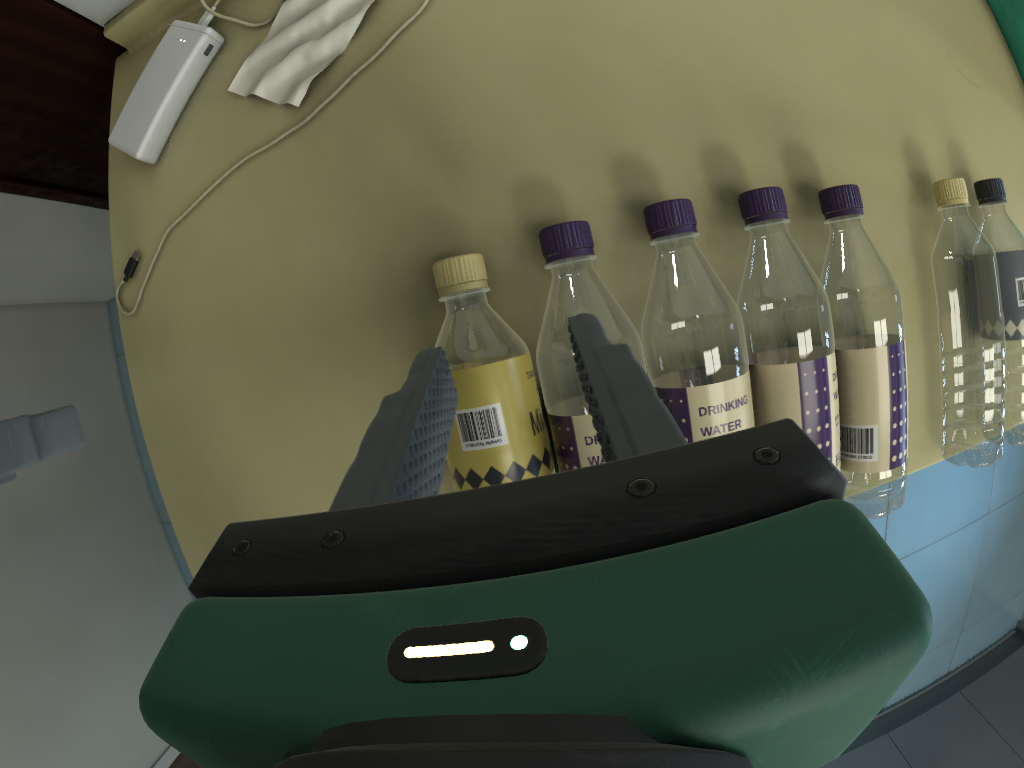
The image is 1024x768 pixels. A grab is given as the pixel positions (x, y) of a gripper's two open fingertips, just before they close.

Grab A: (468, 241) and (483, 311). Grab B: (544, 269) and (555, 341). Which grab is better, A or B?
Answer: A

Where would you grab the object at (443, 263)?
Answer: [[461, 245], [469, 312]]

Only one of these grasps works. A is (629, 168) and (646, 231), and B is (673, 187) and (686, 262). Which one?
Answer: B

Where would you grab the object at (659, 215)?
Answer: [[654, 193], [669, 258]]

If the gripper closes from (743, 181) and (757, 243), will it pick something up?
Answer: Yes

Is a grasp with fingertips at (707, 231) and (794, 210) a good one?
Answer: Yes

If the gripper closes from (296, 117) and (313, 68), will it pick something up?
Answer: Yes

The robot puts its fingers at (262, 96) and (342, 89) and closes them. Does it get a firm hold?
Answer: No

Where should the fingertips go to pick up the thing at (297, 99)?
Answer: [[294, 81], [313, 110]]

